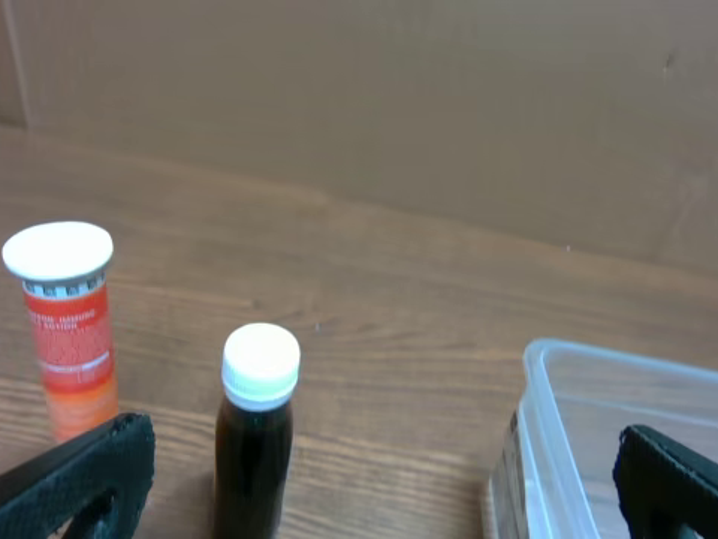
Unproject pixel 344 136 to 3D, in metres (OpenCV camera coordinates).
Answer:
(-0.016, -0.155, 0.572)

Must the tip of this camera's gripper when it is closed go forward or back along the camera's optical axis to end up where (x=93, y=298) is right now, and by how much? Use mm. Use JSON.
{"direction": "forward", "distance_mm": 92}

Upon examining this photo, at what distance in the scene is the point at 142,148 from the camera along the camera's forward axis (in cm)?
60.2

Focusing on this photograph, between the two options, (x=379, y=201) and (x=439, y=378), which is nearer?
(x=439, y=378)

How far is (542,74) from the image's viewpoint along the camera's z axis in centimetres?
51.8

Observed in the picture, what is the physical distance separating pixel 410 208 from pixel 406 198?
1.5cm

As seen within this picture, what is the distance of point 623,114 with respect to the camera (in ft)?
1.748

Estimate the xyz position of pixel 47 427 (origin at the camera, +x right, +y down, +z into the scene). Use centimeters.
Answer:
(-17.0, 8.6, 27.1)

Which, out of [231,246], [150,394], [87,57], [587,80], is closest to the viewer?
[150,394]

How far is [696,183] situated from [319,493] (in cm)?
57.1

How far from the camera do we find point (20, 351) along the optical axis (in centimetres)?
31.4

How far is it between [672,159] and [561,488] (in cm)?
51.1

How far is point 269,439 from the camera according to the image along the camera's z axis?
18.8cm

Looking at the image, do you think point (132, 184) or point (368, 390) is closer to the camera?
point (368, 390)

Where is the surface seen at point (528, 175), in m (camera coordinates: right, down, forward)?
(0.206, -0.113, 0.578)

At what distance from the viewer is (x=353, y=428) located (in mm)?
308

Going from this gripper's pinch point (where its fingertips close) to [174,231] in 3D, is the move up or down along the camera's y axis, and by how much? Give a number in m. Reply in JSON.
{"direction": "up", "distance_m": 0.070}

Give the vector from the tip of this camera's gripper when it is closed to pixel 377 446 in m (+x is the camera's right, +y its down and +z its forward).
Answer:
(0.008, 0.075, 0.203)

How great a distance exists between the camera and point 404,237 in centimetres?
55.0

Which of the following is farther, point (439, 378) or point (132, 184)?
point (132, 184)

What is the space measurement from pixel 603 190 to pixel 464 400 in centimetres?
37.5

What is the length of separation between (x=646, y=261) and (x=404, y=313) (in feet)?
1.305

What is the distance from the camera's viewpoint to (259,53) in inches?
20.95

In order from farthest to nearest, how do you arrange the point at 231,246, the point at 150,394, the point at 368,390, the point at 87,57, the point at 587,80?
the point at 87,57 > the point at 587,80 > the point at 231,246 > the point at 368,390 > the point at 150,394

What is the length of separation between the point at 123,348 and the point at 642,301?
51.3cm

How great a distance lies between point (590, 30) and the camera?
493mm

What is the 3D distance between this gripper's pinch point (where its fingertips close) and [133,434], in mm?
45
